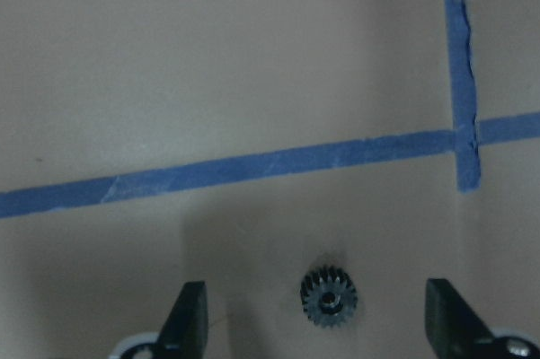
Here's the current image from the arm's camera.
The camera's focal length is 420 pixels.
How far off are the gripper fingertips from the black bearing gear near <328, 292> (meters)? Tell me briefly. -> The black bearing gear near <328, 292> is located 0.007 meters from the end effector's fingertips.
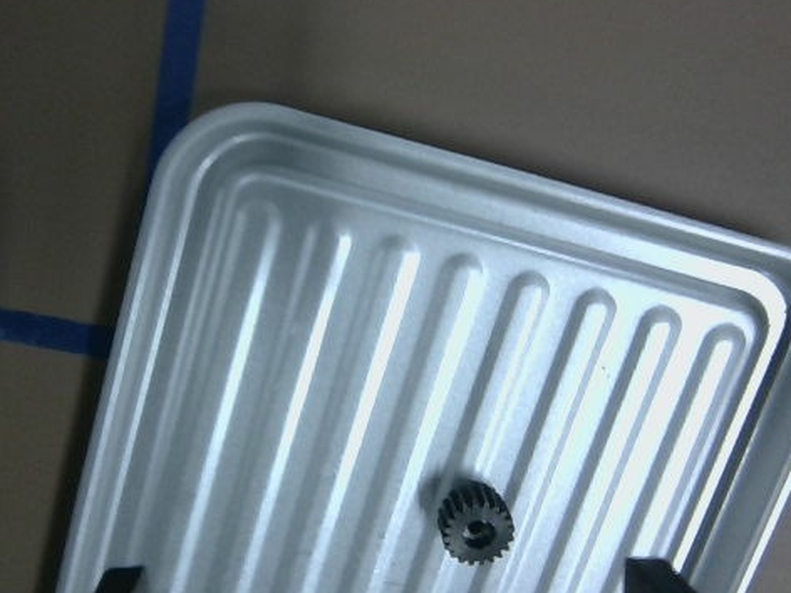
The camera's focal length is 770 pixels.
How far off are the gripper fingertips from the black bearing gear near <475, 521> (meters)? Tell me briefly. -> The black bearing gear near <475, 521> is located 0.077 meters from the end effector's fingertips.
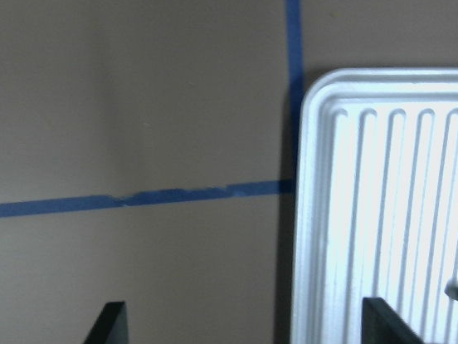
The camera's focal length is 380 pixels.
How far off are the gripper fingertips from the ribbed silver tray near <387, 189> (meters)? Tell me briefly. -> The ribbed silver tray near <387, 189> is located 0.161 meters from the end effector's fingertips.
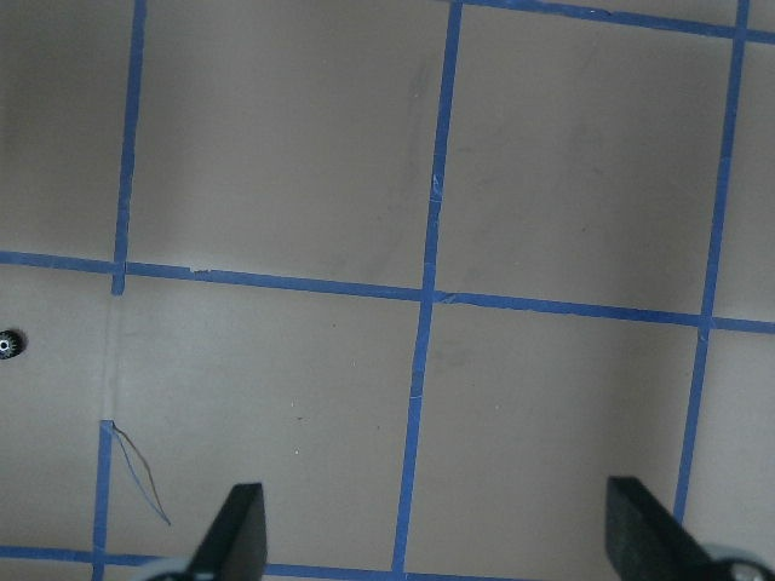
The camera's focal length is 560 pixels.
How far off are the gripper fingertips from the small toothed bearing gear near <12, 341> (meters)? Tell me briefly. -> The small toothed bearing gear near <12, 341> is located 0.412 meters from the end effector's fingertips.
